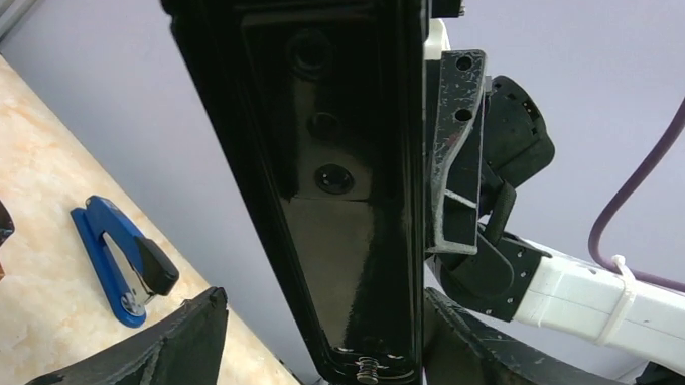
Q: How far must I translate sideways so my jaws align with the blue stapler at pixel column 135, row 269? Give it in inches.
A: 7.2 in left
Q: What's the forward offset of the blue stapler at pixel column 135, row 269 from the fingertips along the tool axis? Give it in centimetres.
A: 17.4 cm
